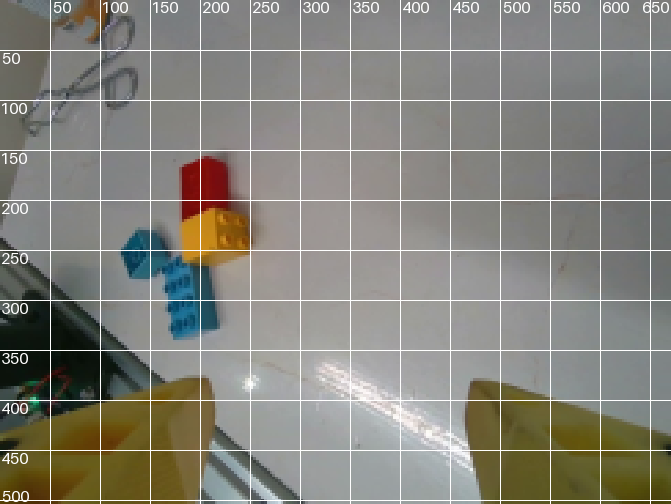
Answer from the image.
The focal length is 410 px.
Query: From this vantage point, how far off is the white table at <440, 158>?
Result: 9.4 inches
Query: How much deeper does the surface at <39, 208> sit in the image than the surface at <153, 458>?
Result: 17.7 inches
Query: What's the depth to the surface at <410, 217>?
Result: 9.7 inches
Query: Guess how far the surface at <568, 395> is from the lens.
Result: 7.6 inches
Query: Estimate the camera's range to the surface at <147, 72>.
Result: 16.4 inches
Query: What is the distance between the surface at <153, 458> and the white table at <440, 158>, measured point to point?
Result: 8.5 inches
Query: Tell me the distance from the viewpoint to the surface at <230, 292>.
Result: 12.5 inches
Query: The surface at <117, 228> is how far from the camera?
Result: 16.3 inches
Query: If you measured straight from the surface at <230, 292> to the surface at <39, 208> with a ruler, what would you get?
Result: 14.2 inches
